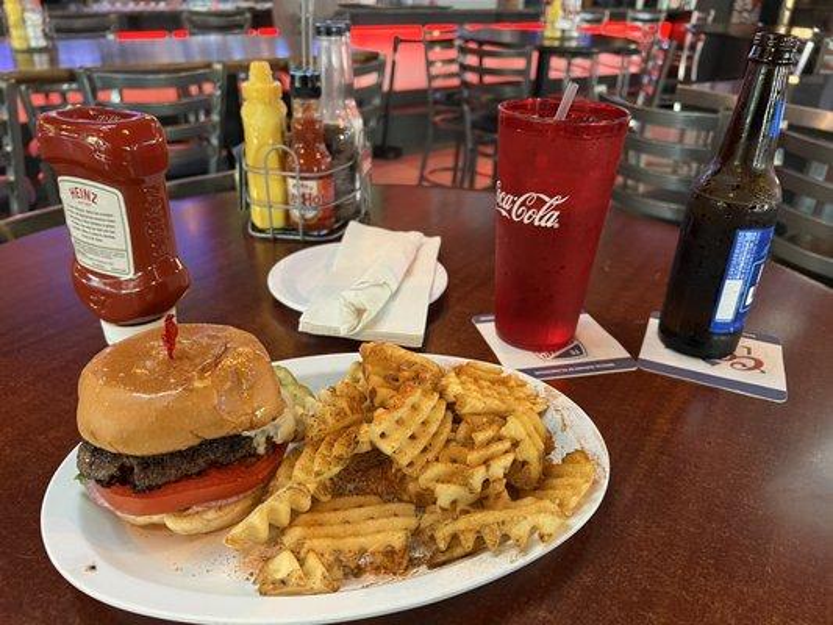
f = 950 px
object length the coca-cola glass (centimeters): 16
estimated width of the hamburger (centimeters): 11
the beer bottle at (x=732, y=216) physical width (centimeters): 6
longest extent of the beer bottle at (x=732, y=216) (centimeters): 21
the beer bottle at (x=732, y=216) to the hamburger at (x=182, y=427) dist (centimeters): 36
